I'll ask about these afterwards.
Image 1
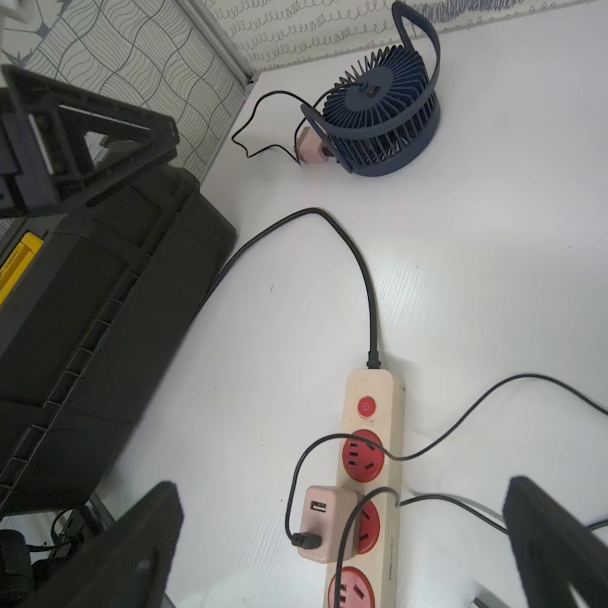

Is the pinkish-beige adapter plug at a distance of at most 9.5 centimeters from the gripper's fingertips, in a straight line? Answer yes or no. no
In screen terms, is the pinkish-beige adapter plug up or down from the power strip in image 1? down
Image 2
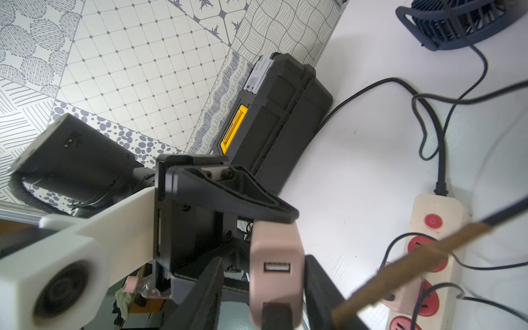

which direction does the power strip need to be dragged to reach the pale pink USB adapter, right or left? left
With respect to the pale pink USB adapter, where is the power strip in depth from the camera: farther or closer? farther
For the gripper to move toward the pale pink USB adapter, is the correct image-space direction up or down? up
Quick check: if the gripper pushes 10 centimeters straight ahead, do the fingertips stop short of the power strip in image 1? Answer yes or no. yes
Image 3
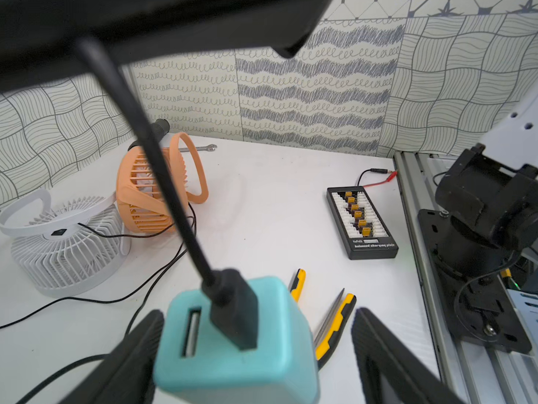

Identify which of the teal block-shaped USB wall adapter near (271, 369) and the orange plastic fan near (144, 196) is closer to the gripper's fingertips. the teal block-shaped USB wall adapter
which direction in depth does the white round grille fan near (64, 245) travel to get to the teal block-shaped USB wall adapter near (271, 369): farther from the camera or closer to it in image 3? closer
